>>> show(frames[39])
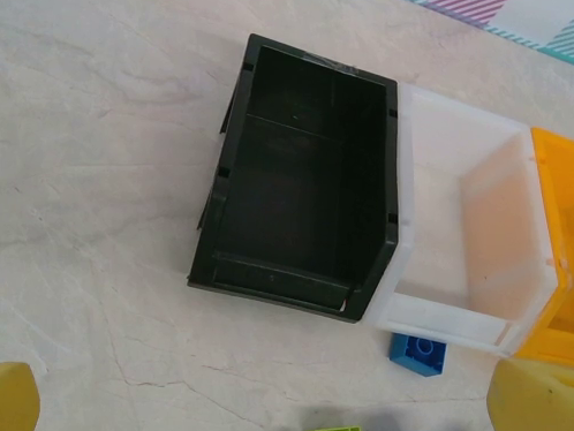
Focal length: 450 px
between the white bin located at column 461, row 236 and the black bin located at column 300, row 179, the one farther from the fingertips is the white bin.
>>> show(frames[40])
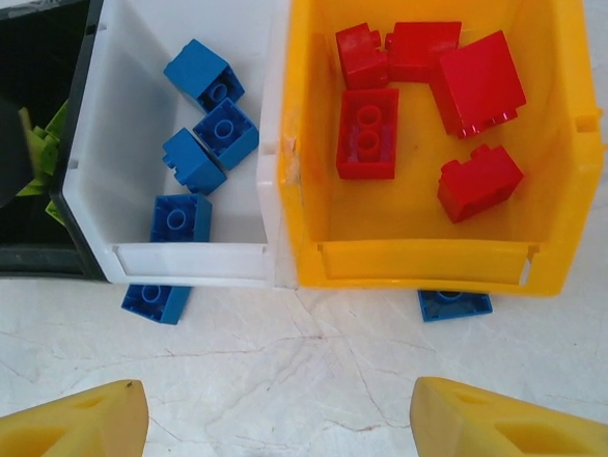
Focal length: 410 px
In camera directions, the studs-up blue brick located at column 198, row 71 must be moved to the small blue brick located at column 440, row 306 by 13.2 cm to the right, 14.5 cm down and 6.6 cm back.
